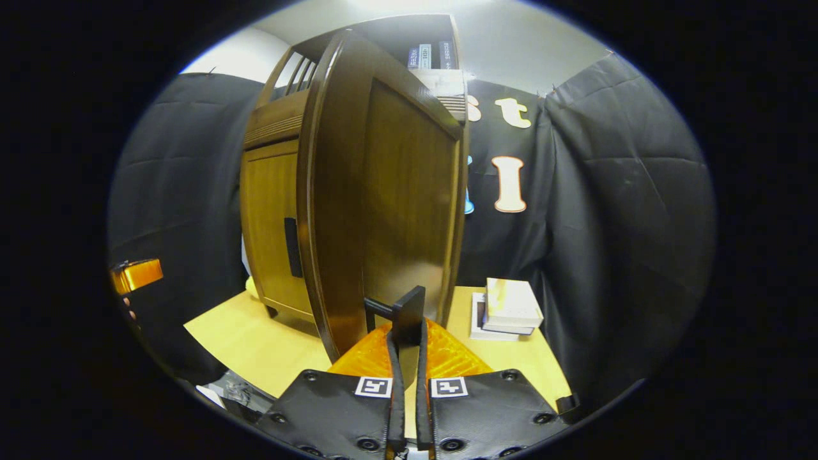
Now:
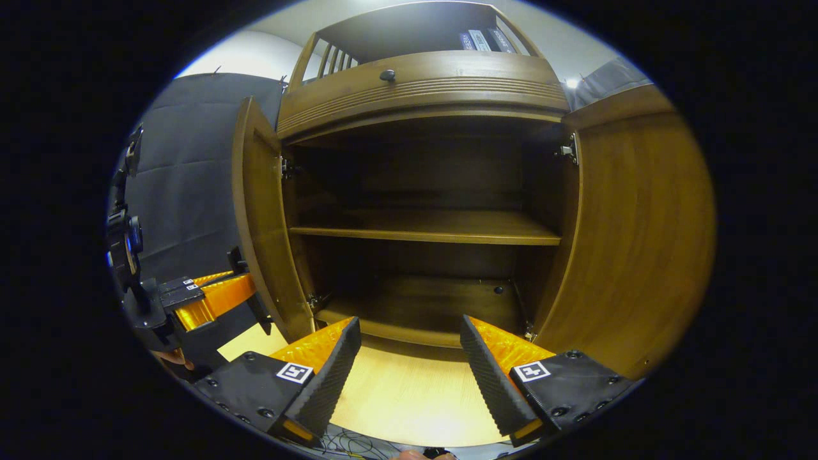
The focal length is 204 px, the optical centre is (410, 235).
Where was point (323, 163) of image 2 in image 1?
hidden
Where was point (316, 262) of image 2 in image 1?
hidden
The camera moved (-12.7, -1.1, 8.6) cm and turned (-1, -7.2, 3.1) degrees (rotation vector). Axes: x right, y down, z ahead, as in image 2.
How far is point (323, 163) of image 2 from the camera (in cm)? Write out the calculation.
Match in image 1: hidden, so can't triangulate
Estimated depth ≈ 47.5 cm
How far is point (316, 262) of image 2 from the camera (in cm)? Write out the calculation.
Match in image 1: hidden, so can't triangulate
Estimated depth ≈ 49.1 cm
